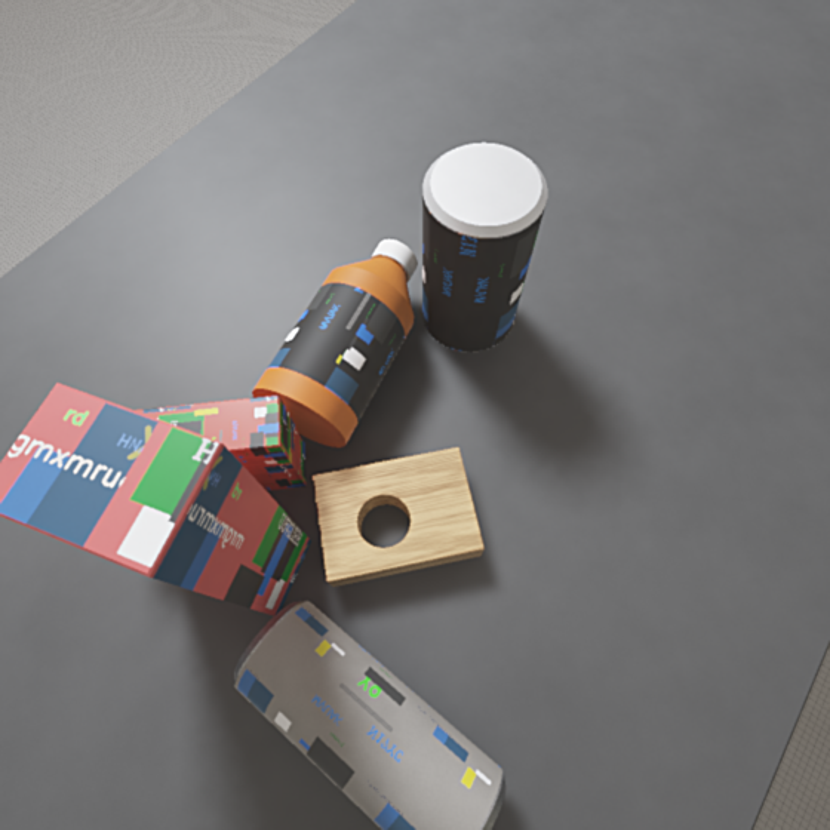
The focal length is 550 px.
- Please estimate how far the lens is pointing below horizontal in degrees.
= 66
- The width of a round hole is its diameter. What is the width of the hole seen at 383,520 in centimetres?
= 3.1
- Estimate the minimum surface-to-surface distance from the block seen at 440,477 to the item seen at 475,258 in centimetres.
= 7.8
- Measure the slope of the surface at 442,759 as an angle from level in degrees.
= 33
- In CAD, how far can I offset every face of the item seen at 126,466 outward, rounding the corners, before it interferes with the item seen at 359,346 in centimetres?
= 5.8
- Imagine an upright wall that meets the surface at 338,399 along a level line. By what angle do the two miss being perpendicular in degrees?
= 47
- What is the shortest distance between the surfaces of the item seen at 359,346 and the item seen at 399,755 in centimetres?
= 9.2
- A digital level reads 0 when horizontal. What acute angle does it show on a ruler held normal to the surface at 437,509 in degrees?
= 90
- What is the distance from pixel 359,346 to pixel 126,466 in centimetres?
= 16.7
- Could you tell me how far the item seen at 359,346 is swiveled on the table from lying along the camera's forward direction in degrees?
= 27
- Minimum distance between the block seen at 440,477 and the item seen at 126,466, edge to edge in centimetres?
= 0.9
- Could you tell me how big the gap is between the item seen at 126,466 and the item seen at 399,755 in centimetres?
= 0.9
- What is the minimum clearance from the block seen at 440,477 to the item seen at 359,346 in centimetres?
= 1.5
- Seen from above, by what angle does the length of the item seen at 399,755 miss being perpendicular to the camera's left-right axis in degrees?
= 51
